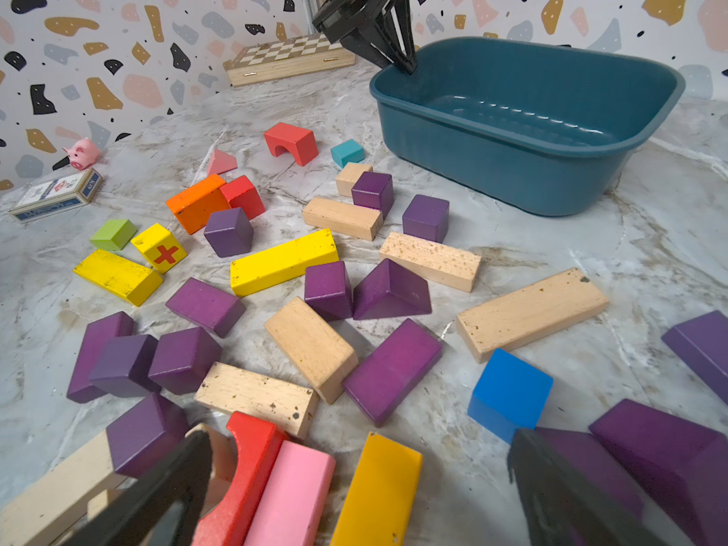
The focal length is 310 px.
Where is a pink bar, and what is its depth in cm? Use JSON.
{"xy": [285, 524], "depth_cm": 14.2}
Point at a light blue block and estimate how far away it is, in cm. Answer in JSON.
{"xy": [512, 389], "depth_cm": 15.1}
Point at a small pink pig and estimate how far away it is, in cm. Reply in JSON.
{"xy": [84, 152], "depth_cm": 46.9}
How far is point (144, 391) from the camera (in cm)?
20.4
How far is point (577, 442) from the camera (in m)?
0.153
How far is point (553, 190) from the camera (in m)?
0.228
